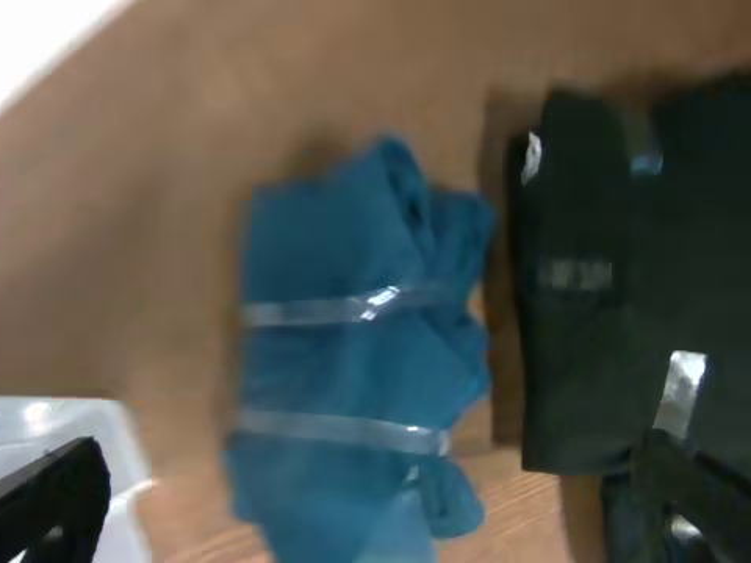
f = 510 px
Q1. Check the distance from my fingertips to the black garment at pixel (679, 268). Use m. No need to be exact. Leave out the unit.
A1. 0.20

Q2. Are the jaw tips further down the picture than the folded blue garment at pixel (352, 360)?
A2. yes

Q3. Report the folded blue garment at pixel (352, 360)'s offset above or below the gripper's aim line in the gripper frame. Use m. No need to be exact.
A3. 0.06 down

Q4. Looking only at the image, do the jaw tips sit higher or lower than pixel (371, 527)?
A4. higher

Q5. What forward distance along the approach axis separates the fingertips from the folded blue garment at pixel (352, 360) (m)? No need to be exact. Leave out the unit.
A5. 0.13

